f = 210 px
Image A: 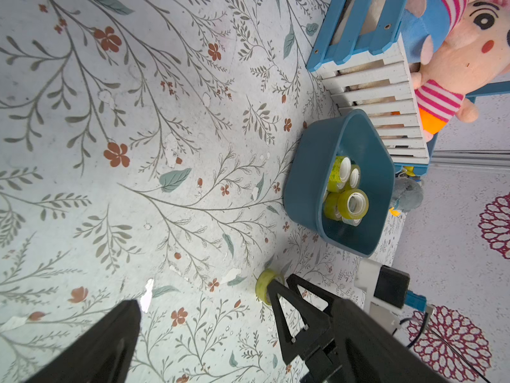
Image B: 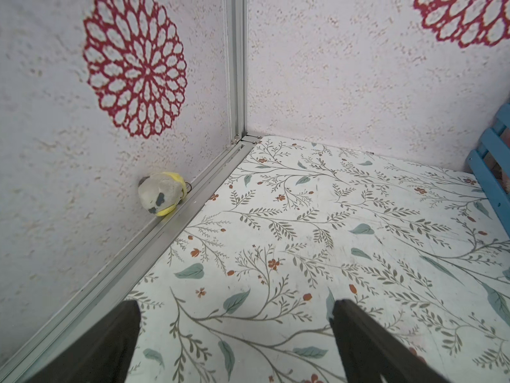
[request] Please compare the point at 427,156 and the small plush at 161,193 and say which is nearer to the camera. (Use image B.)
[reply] The small plush at 161,193
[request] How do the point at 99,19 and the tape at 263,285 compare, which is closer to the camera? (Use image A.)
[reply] The point at 99,19
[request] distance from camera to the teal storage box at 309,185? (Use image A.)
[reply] 10.6 inches
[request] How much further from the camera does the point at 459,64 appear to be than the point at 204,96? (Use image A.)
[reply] 4.9 inches
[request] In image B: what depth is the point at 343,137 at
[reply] 18.9 inches
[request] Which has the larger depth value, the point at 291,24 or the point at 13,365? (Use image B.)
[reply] The point at 291,24
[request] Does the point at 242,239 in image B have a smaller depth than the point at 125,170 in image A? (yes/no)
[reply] No
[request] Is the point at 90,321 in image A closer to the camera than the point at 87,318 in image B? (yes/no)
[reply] Yes
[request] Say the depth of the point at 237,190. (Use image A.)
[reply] 9.9 inches
